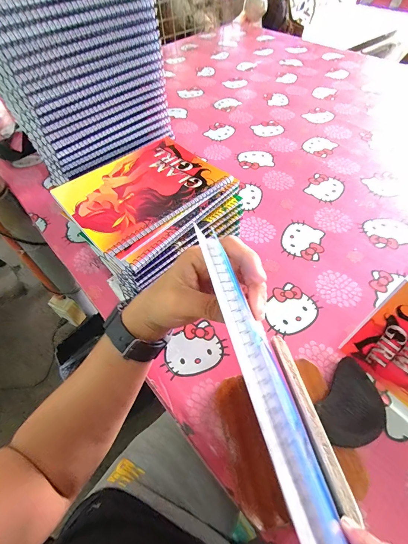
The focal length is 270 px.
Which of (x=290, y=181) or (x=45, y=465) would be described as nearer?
(x=45, y=465)

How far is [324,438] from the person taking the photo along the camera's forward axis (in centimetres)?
22.0

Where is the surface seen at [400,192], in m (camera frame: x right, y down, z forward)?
(0.395, -0.160, 0.552)

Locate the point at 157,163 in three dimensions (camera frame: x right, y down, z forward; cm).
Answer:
(-6.9, -16.0, 40.5)

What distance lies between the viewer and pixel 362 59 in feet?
3.22

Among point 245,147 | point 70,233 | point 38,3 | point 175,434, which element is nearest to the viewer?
point 38,3

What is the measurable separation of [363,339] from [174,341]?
246 mm

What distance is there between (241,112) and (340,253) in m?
0.53

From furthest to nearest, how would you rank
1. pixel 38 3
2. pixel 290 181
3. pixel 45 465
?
pixel 290 181, pixel 38 3, pixel 45 465

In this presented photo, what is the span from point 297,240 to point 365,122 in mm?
472

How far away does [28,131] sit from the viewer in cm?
33.9

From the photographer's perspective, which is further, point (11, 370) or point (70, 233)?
point (11, 370)

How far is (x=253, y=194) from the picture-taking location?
0.57 metres

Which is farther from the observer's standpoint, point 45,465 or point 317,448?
point 45,465

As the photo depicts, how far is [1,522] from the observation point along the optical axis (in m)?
0.20

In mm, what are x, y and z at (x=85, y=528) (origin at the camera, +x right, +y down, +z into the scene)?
(-149, 322, 345)

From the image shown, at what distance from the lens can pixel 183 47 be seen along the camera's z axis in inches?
45.47

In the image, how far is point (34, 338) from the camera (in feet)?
4.69

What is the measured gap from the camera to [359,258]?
46.0 centimetres

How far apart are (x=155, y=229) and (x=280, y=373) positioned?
0.690 ft

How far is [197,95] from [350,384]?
2.888 feet

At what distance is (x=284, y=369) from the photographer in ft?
0.82

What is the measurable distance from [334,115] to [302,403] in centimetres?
78.0
